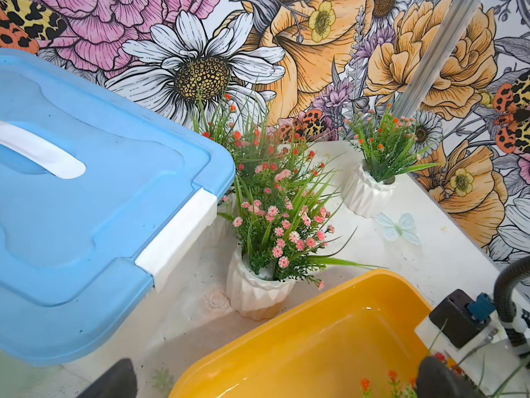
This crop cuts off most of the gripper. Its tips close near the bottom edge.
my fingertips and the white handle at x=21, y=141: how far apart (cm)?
Estimated at 30.5 centimetres.
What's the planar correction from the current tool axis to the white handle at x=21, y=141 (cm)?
Move 23.3 centimetres to the left and 2.6 centimetres up.
